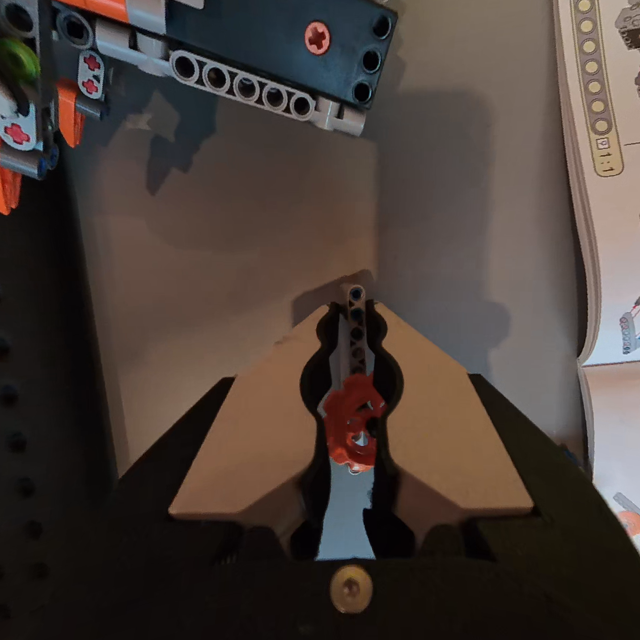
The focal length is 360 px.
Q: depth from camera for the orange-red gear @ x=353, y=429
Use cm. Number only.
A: 13.5
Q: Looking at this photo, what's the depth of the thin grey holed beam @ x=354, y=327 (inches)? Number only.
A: 5.7
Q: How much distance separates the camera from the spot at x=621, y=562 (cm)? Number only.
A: 5.0
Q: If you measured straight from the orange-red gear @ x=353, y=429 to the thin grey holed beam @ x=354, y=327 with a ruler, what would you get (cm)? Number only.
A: 4.0
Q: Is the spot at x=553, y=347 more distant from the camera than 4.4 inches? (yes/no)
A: yes
